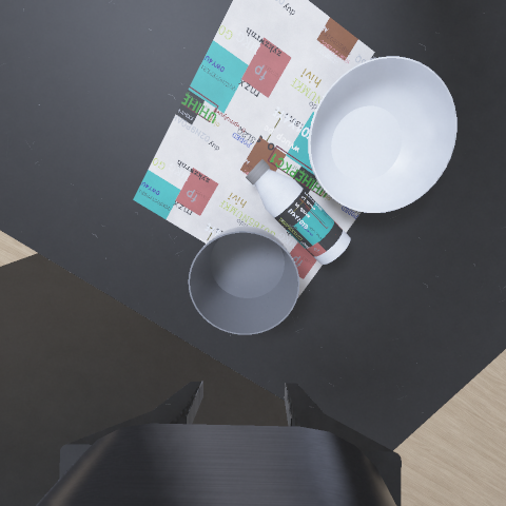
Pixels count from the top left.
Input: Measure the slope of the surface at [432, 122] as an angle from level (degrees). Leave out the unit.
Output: 54
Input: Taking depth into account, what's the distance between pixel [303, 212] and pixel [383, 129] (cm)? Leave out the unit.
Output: 14.6
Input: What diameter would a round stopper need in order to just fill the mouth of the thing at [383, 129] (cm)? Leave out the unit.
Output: 15.4
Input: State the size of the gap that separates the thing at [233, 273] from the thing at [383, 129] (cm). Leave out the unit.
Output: 7.6
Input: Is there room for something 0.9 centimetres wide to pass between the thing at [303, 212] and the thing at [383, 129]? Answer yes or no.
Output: Yes.
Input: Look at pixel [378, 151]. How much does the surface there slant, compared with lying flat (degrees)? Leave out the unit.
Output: 0
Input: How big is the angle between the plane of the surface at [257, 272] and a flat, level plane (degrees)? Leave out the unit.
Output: 0
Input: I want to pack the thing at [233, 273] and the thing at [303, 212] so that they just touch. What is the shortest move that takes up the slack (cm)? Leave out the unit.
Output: 1.5
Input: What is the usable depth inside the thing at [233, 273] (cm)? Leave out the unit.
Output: 7.9
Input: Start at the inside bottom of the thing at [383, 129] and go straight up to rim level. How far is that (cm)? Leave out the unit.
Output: 4.7
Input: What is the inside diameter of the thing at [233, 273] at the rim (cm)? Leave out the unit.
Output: 12.3
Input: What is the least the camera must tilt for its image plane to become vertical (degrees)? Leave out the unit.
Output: 74
